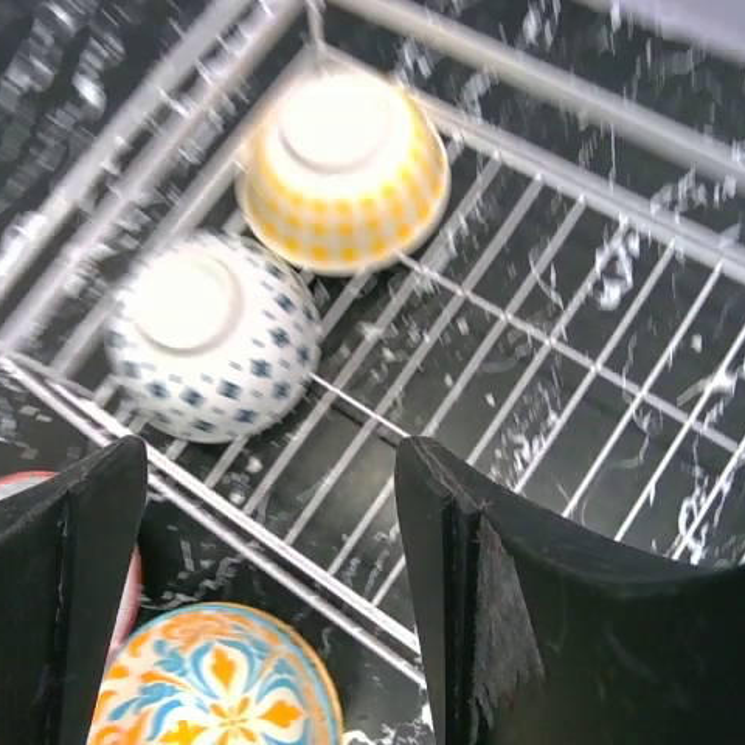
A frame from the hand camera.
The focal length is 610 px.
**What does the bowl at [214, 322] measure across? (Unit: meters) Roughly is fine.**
about 0.11 metres

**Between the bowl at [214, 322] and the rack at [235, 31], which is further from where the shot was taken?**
the rack

